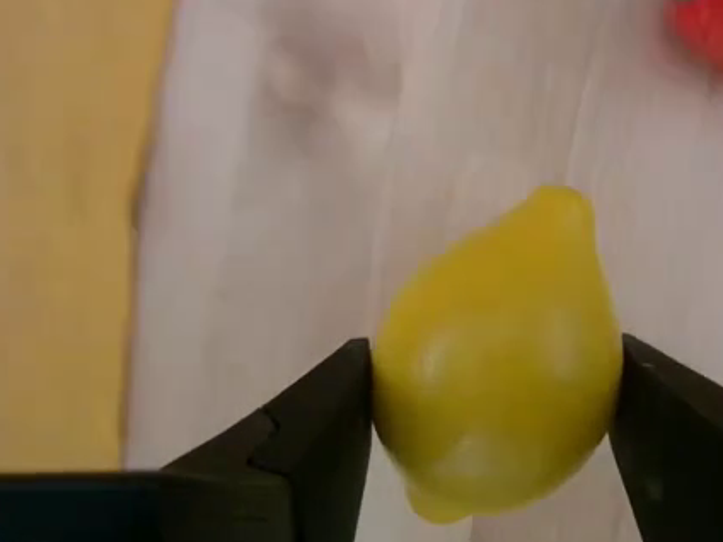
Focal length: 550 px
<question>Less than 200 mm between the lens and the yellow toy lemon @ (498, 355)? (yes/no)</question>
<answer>yes</answer>
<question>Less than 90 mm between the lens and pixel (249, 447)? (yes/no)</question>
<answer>yes</answer>
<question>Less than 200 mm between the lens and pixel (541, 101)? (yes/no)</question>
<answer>yes</answer>
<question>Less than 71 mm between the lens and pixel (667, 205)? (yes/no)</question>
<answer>no</answer>
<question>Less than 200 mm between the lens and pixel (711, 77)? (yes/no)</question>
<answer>yes</answer>
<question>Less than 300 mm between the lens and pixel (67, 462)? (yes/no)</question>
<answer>yes</answer>
